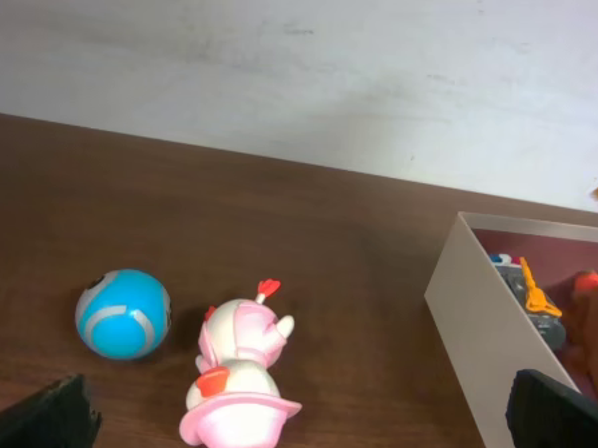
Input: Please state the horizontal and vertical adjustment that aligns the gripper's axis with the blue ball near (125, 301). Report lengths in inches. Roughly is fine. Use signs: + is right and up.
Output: (-4, -3)
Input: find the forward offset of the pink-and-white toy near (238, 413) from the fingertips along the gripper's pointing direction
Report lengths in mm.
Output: 93
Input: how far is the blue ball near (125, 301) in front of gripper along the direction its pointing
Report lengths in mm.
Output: 151
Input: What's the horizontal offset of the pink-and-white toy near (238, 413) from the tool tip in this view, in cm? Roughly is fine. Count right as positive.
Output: -3
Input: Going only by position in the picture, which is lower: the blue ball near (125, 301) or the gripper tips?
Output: the gripper tips
